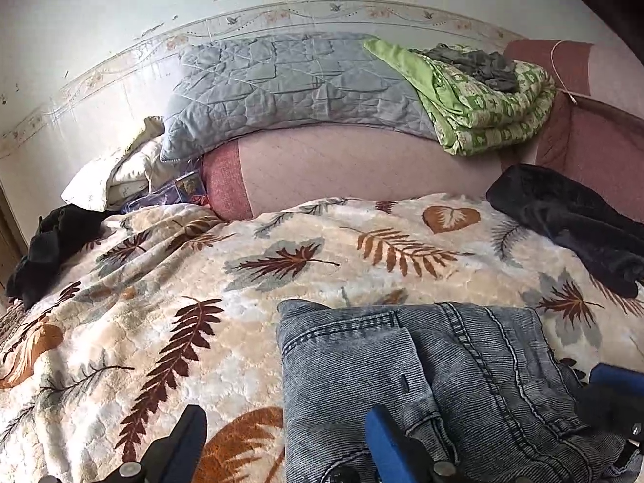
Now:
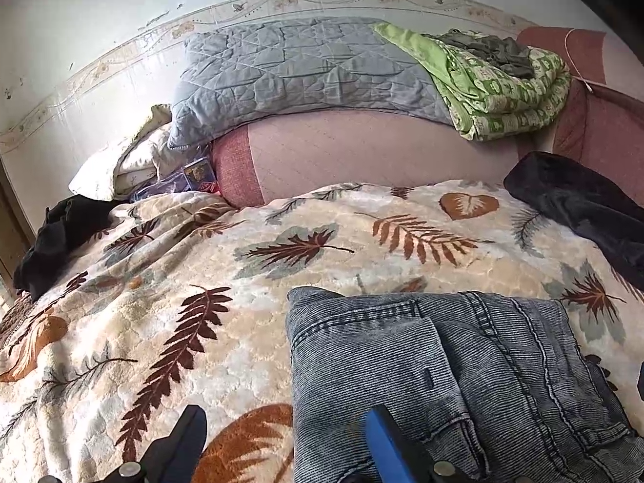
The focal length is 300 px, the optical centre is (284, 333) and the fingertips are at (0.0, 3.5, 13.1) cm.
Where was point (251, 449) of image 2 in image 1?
[245, 449]
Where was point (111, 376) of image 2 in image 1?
[109, 383]
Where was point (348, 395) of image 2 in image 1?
[333, 398]
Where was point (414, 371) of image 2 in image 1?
[392, 377]
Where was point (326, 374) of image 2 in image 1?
[314, 379]
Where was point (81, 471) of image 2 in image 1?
[82, 473]
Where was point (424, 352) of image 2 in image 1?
[401, 360]
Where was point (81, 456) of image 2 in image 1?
[82, 459]
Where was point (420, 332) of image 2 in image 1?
[398, 342]
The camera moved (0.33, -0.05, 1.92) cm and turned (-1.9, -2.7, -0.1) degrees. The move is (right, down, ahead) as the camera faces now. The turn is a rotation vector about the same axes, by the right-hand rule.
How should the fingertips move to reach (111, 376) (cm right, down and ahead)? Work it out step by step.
Match in image 1: (109, 383)
Lens distortion: too large to triangulate
Depth: about 25.9 cm
Right of the camera: about -17.0 cm
Down from the camera: about 4.3 cm
From the fingertips = (right, down, depth) - fingertips = (-17.0, 4.3, 25.9) - (0.0, 3.5, 13.1) = (-17.0, 0.8, 12.8) cm
Is that point where the fingertips would close? no
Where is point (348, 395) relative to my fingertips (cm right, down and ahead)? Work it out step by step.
Match in image 1: (333, 398)
Lens distortion: small
With the camera's turn undone = (333, 398) rotated by (1.9, 2.7, 0.1) degrees = (347, 388)
Disparity in y = 388 - 395 = -7 px, too small to triangulate
Depth: about 14.4 cm
Right of the camera: about 3.2 cm
Down from the camera: about 3.1 cm
From the fingertips = (right, down, depth) - fingertips = (3.2, 3.1, 14.4) - (0.0, 3.5, 13.1) = (3.2, -0.4, 1.3) cm
Is that point where the fingertips would close? maybe
